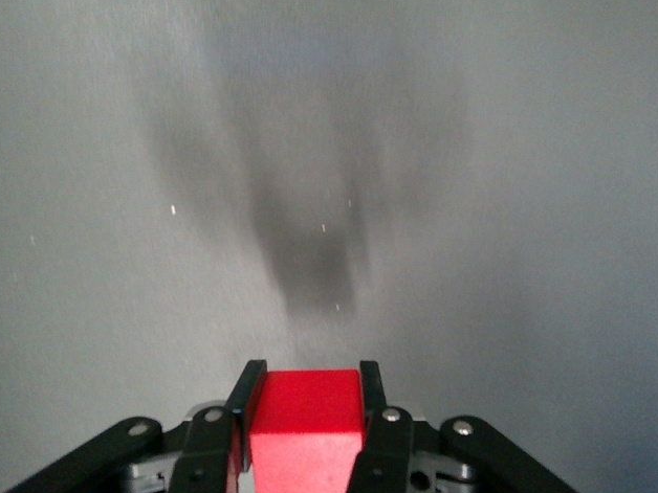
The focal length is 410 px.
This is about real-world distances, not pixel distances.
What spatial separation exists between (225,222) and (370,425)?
0.12 metres

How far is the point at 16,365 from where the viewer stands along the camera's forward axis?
7.75 inches

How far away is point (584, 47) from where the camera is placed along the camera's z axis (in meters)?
0.19

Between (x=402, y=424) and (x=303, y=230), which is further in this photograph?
(x=303, y=230)

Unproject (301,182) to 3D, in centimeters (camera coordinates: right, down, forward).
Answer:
(-1.3, -3.0, 18.9)

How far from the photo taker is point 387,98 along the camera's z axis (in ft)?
0.60

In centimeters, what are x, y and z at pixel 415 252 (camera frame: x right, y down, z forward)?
(4.4, 0.3, 20.5)

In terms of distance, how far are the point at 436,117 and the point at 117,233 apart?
15.7 centimetres

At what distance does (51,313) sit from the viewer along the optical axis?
7.56 inches

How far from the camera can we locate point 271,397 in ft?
0.45

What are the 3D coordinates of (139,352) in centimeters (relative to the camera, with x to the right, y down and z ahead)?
(-9.5, 5.3, 20.2)

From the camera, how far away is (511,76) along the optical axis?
0.19 m

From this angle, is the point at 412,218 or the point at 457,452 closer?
the point at 457,452

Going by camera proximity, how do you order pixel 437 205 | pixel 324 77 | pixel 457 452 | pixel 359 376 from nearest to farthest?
pixel 457 452 → pixel 359 376 → pixel 324 77 → pixel 437 205

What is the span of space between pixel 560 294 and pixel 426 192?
98 millimetres

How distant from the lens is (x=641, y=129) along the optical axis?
20.2cm

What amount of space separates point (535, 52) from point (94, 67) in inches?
7.67

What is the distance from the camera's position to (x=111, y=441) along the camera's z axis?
0.349 ft

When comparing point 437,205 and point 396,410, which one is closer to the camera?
point 396,410

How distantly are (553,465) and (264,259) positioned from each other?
22.5 centimetres

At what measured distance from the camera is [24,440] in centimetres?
20.8

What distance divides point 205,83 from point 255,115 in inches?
0.96

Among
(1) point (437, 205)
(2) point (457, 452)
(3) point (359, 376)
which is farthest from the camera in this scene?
(1) point (437, 205)
